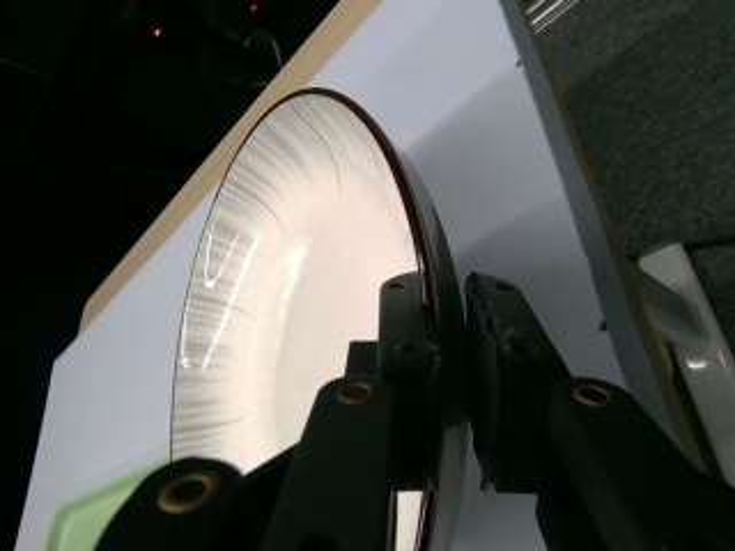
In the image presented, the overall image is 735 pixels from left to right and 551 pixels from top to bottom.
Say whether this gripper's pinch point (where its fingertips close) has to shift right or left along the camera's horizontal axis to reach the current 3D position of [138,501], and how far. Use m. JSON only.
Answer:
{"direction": "left", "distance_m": 0.040}

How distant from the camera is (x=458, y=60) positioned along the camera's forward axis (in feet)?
0.803

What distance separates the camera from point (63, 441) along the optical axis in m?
0.650

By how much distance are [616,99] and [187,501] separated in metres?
1.032

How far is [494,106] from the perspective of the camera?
21.8cm

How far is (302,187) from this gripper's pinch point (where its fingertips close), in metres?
0.101

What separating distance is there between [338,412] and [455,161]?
183 millimetres

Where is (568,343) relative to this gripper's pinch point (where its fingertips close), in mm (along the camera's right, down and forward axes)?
(53, 17, 54)

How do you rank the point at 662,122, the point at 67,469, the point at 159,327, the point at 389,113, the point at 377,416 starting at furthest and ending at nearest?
the point at 662,122, the point at 67,469, the point at 159,327, the point at 389,113, the point at 377,416

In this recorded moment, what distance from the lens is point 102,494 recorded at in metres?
0.481

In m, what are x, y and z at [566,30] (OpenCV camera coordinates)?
(0.419, -0.516, 1.025)

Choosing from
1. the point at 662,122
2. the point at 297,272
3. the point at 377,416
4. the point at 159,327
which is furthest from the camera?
the point at 662,122

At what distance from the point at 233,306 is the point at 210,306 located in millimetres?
11

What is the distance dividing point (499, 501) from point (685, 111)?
0.864m

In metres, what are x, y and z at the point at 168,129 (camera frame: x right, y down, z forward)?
(-0.594, -0.438, 1.527)

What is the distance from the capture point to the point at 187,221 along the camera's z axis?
1.594 feet

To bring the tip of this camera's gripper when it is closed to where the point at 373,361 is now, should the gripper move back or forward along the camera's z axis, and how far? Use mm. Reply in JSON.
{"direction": "back", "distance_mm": 27}

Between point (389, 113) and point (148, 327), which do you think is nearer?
point (389, 113)

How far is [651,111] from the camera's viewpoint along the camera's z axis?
2.763 feet

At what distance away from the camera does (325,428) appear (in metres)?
0.063

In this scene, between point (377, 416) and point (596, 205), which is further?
point (596, 205)

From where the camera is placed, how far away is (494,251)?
0.654ft

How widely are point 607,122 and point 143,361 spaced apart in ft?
2.829

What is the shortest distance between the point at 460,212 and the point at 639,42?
0.904 metres

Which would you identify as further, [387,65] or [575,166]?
[387,65]

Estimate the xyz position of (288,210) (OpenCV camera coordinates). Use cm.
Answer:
(-3.2, -2.6, 20.3)

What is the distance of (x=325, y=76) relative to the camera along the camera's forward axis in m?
0.348
